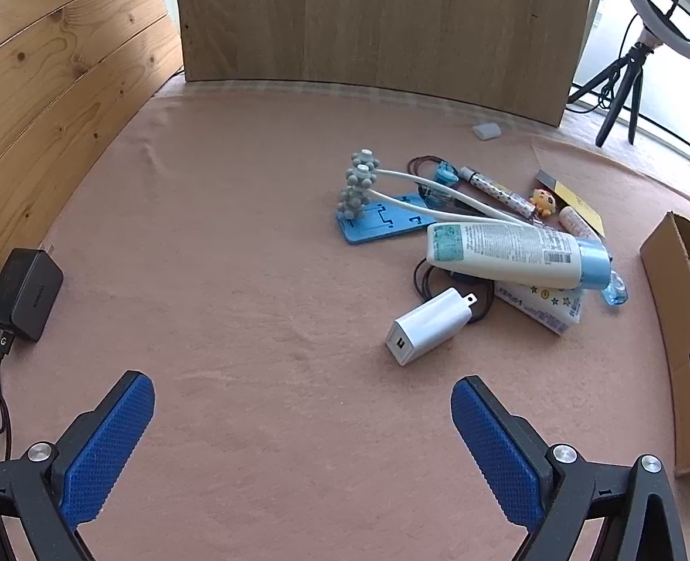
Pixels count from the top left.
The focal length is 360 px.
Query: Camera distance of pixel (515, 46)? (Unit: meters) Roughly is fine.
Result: 0.37 meters.
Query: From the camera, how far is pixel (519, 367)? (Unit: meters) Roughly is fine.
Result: 0.24 meters.
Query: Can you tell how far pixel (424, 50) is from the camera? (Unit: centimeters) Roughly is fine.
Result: 40 centimeters.
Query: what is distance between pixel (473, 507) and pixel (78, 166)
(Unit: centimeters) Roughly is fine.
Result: 47 centimeters.
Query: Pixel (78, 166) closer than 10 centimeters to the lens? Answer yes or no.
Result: No.
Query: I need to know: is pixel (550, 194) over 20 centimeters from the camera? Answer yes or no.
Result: Yes.
